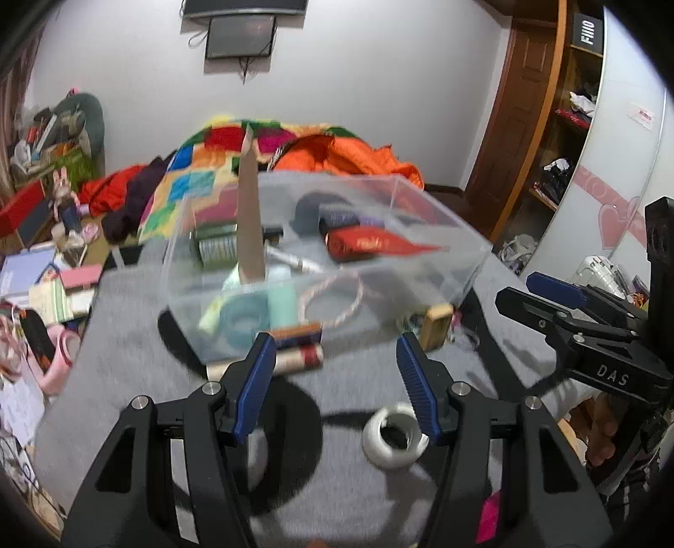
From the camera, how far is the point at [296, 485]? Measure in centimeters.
11.1 centimeters
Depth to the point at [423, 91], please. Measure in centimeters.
155.8 centimeters
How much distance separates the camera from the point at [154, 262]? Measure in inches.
9.6 inches
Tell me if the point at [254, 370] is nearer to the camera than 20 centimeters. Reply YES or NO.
YES
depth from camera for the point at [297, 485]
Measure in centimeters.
11.1 centimeters
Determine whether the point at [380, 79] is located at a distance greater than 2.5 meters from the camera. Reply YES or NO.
NO
